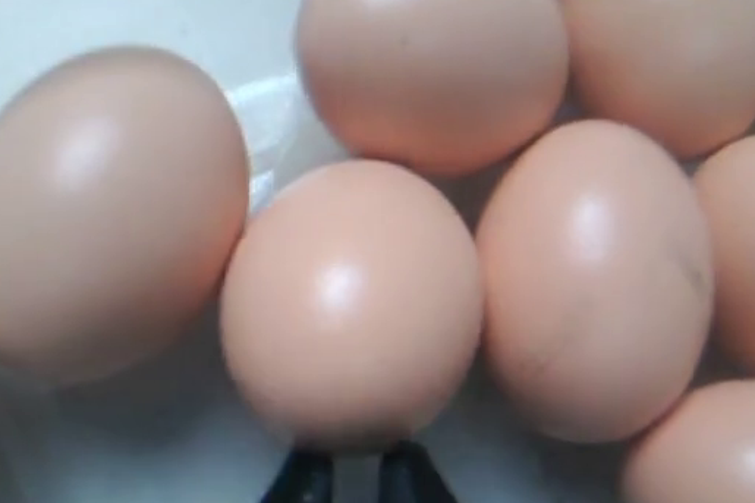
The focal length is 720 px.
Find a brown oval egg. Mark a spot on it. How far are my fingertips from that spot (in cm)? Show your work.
Where the fingertips would meet: pixel (359, 494), depth ≈ 12.0 cm
Brown oval egg: pixel (103, 200), depth ≈ 10.3 cm
Ahead = object depth - fingertip depth = 10.3 - 12.0 = -1.7 cm
Right of the fingertips ≈ -3.6 cm
Down from the fingertips ≈ -4.6 cm
Straight-line distance = sqrt(ahead^2 + right^2 + down^2) = sqrt((-1.7)^2 + (-3.6)^2 + (-4.6)^2) = 6.1 cm
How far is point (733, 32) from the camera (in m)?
0.130
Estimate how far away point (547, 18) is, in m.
0.119
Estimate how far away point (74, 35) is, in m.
0.149
